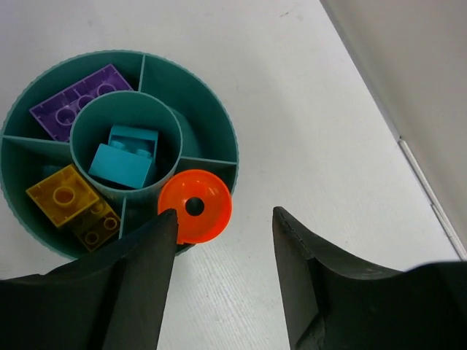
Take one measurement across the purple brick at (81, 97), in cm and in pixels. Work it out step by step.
Real size ≈ 6.3 cm
Opposite edges: (44, 128), (116, 70)
Apparent size = √((116 - 44)² + (128 - 70)²) = 92 px
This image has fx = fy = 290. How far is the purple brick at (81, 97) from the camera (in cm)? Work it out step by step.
Distance from the camera = focal length · real size / apparent size = 290 · 6.3 / 92 = 19.9 cm
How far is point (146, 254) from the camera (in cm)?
9.8
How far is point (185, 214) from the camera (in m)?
0.177
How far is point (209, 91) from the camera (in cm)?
21.1
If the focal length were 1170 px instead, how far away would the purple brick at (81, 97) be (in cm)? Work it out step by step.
Distance from the camera = focal length · real size / apparent size = 1170 · 6.3 / 92 = 80.1 cm
